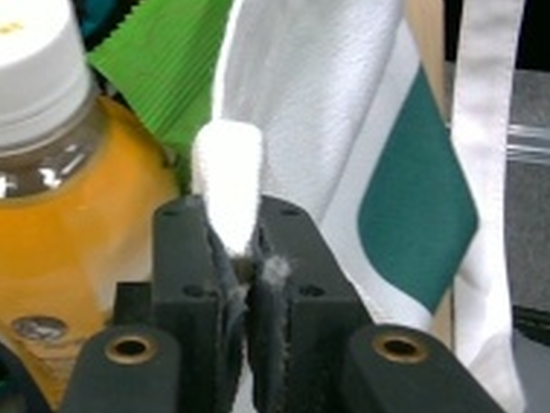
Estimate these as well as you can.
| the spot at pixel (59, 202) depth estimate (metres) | 0.11 |
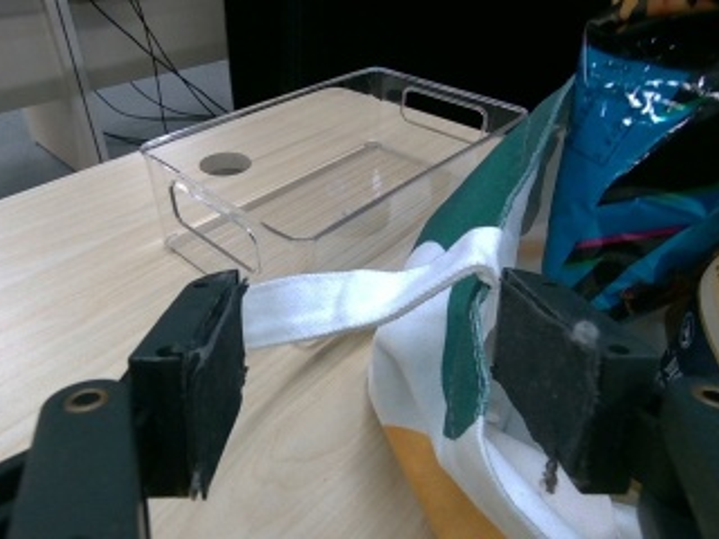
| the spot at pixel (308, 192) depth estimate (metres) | 0.43 |
